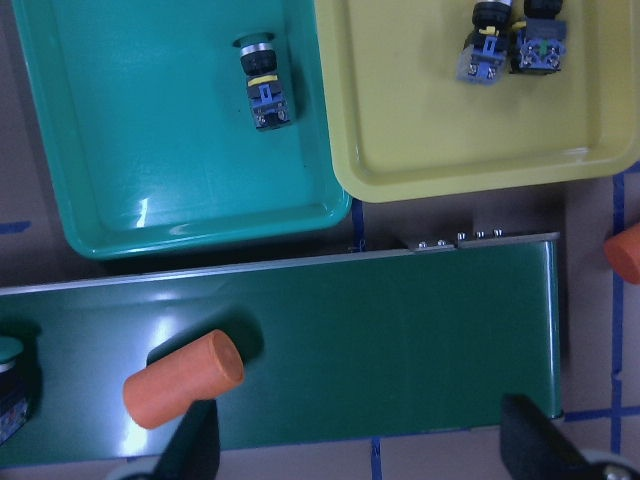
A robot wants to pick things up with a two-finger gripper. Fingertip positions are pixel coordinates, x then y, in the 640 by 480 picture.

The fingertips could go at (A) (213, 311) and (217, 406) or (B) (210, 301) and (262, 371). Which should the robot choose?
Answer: A

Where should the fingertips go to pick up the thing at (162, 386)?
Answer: [[153, 342], [206, 409]]

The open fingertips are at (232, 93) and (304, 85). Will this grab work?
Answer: Yes

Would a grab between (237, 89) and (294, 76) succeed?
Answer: Yes

